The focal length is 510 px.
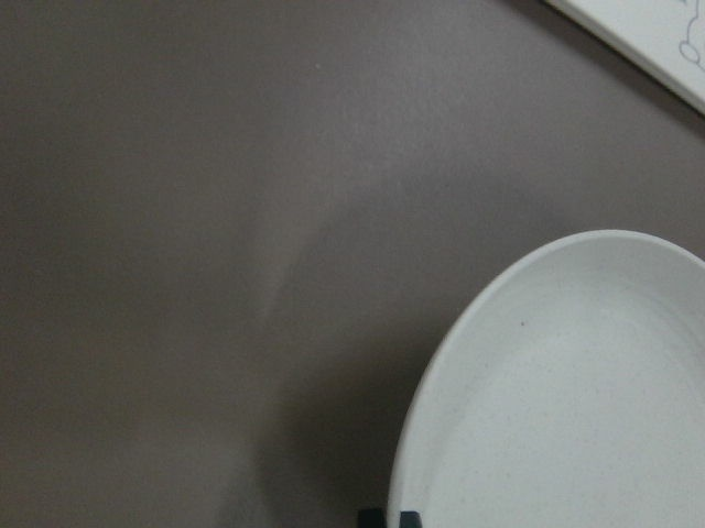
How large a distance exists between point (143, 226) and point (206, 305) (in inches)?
1.41

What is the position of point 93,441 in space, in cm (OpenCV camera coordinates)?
(-8.6, 5.8, 16.9)

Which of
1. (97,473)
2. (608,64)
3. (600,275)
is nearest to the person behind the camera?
(97,473)

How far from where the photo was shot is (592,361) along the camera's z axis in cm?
20.2

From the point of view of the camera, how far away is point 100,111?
0.18 m

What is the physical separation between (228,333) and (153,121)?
0.272ft

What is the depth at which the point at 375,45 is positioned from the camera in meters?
0.23

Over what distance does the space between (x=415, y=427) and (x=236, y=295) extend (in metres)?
0.08

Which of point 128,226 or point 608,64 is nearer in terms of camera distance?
point 128,226

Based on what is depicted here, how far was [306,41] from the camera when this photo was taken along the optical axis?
0.22 m

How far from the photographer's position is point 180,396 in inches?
7.12

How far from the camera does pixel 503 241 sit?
0.24m

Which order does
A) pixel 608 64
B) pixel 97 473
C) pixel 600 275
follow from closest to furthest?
1. pixel 97 473
2. pixel 600 275
3. pixel 608 64

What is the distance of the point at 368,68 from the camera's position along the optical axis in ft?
0.74

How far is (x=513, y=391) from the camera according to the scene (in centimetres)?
18.8

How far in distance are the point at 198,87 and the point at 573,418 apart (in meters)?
0.19

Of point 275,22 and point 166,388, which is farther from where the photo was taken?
point 275,22

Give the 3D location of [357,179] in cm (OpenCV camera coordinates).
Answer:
(0.2, -3.7, 21.7)

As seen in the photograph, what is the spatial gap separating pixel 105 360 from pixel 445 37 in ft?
0.67

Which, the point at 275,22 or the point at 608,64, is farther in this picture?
the point at 608,64

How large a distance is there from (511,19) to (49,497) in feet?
0.94

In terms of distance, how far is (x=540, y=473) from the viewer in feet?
0.62

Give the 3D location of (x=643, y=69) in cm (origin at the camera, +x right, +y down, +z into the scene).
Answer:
(17.0, -11.5, 29.8)
